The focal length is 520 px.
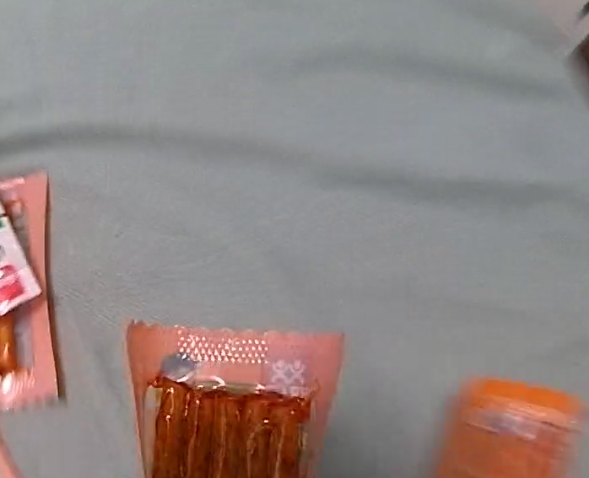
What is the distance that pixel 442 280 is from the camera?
27.9 cm

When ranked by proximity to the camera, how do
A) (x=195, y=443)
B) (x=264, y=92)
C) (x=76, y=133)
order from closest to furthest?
(x=195, y=443) → (x=76, y=133) → (x=264, y=92)

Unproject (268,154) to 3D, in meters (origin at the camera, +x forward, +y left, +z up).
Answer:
(0.281, 0.013, 0.046)

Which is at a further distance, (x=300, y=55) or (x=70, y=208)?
(x=300, y=55)

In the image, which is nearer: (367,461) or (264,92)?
(367,461)

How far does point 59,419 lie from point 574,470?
281 mm

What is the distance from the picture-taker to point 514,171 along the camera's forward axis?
33.7 cm

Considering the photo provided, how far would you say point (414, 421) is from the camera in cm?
23.8

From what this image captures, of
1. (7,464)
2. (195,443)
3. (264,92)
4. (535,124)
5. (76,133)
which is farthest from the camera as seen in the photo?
(535,124)

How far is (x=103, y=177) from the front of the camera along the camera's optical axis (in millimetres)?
249

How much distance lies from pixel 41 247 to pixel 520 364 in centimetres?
25.9

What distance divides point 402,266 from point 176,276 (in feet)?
0.388

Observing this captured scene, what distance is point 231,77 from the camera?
29.9 centimetres

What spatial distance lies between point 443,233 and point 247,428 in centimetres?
21.7

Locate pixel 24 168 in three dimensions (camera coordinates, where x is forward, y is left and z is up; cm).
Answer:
(24.0, 13.4, 4.2)

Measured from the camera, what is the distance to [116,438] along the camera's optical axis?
7.75 inches

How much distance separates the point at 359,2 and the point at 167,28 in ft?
0.489

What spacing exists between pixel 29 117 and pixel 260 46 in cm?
14.6

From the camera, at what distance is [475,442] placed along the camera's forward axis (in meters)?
0.210

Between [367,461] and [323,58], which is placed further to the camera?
[323,58]

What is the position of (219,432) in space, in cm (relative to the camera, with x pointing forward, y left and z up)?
(10.4, 1.5, -4.1)

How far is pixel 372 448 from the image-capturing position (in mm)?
227

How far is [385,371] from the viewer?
0.246m
